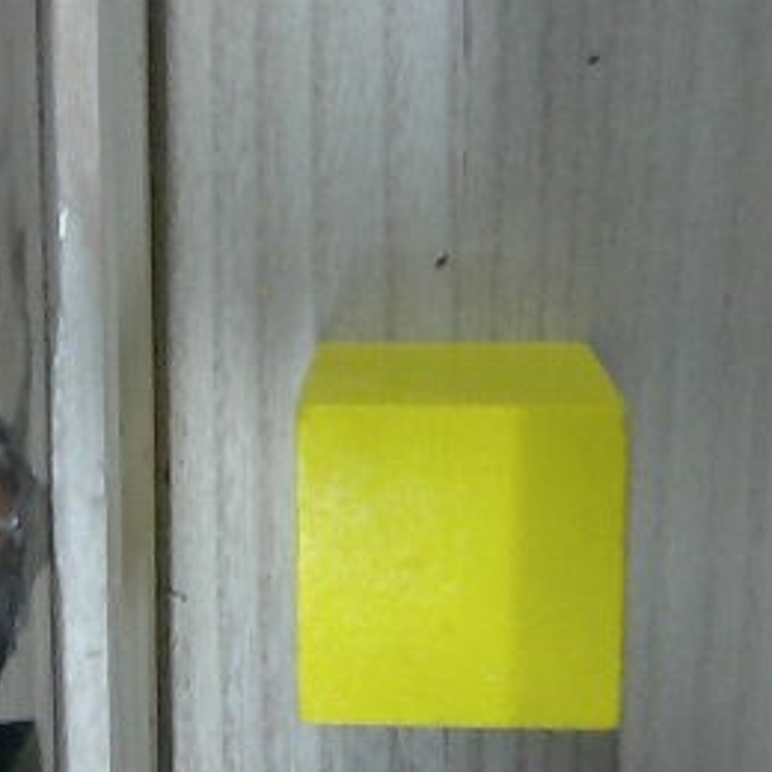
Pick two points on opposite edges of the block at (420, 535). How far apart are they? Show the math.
Physical size ≈ 4.8 cm
Endpoints: (298, 535), (625, 535)
Size in pixels = 625 - 298 = 327 px
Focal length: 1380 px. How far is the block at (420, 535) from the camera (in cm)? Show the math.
Distance from the camera = focal length × physical size / size in pixels = 1380 × 4.8 / 327 = 20.3 cm
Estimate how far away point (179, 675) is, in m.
0.26
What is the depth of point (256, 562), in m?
0.26
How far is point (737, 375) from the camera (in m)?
0.25
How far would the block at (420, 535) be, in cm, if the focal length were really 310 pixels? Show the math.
Distance from the camera = focal length × physical size / size in pixels = 310 × 4.8 / 327 = 4.6 cm
